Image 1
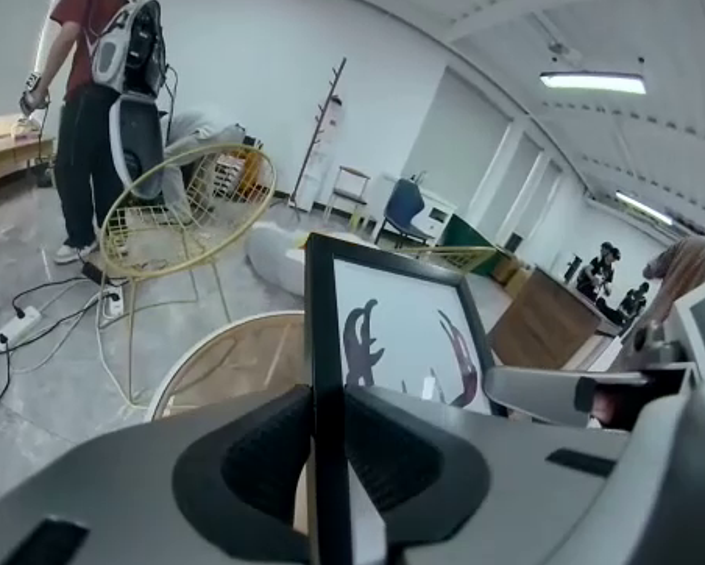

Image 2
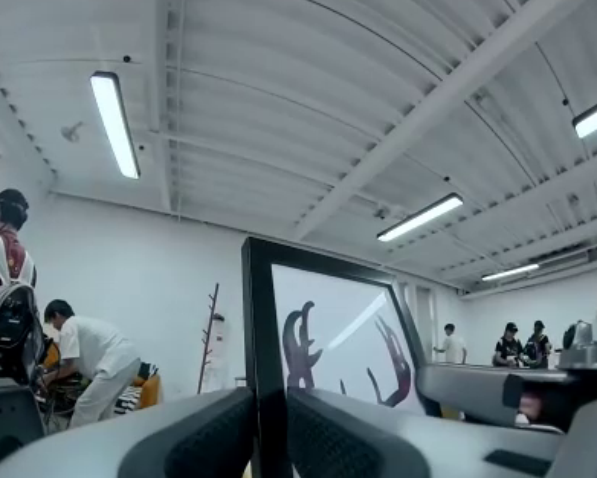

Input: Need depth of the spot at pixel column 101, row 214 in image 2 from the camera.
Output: roughly 263cm
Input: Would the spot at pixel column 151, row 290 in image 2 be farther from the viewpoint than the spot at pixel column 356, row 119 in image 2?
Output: yes
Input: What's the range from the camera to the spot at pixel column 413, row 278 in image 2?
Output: roughly 456cm
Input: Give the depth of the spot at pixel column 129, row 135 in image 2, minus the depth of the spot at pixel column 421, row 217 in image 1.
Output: -144cm
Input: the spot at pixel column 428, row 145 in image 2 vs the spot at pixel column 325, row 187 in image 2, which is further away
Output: the spot at pixel column 325, row 187 in image 2
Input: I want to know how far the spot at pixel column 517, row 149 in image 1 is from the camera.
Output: roughly 311cm
